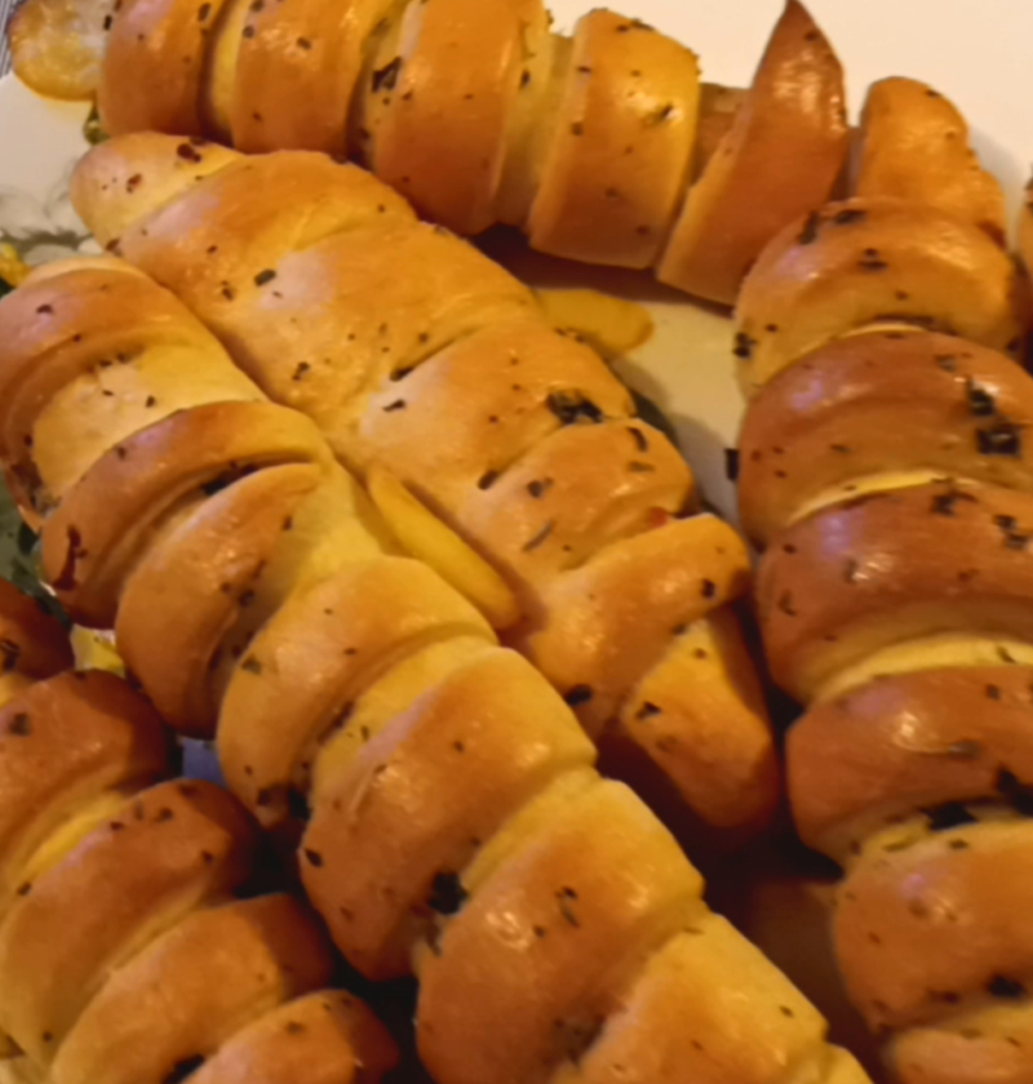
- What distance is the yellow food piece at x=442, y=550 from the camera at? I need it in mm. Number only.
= 314
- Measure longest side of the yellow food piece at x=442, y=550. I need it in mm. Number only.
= 34
